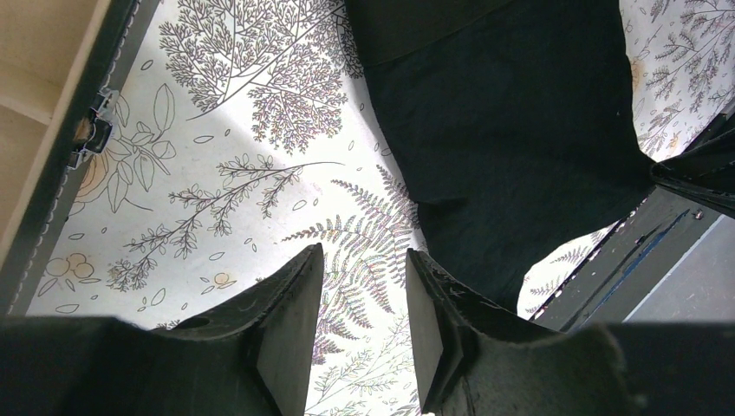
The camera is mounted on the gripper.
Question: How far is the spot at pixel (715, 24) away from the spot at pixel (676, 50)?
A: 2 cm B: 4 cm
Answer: B: 4 cm

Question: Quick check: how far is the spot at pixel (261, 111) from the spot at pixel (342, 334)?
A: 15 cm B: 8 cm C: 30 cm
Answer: A: 15 cm

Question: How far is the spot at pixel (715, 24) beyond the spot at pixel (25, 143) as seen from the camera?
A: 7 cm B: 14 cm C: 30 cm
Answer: B: 14 cm

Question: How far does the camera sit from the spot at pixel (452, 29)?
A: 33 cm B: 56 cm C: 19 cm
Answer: C: 19 cm

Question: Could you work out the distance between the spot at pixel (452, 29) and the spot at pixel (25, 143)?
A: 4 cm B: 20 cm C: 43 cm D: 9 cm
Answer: B: 20 cm

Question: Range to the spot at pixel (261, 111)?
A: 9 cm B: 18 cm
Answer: B: 18 cm

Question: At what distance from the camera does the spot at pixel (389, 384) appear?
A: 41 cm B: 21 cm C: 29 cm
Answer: C: 29 cm

